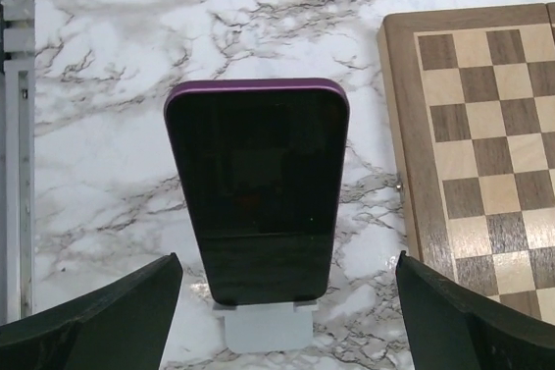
Question: Is the horizontal gap from the wooden chessboard @ [500, 93] to the right edge bigger than half the image width?
Answer: no

Question: Relative to the wooden chessboard @ [500, 93], is the camera's pointing error a rightward one?
Answer: no

